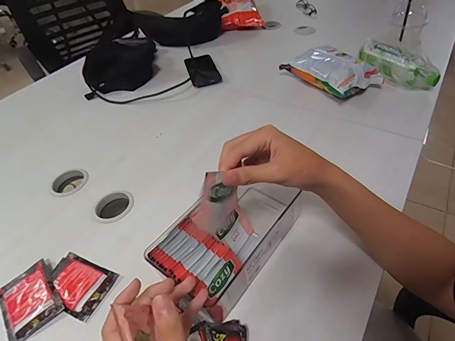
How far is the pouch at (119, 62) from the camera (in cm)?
81.9
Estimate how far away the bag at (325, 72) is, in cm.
70.2
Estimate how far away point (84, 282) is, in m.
0.413
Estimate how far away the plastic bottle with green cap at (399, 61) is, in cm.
69.9
